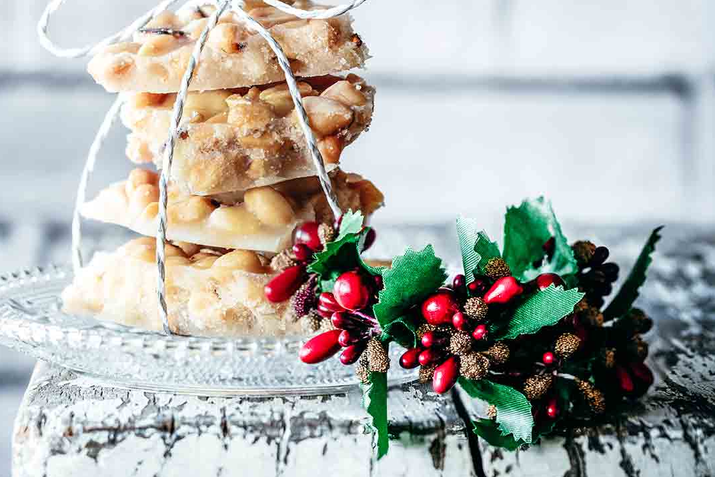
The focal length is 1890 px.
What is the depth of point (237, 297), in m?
0.499
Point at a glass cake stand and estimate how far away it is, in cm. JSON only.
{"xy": [138, 349], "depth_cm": 47.3}
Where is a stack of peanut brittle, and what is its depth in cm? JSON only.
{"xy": [225, 167], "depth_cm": 50.3}
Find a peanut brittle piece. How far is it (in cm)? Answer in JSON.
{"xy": [231, 210], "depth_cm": 51.1}
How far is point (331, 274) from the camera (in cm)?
48.3
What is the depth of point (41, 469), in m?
0.472
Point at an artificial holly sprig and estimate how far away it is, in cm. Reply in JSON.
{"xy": [477, 319], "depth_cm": 46.3}
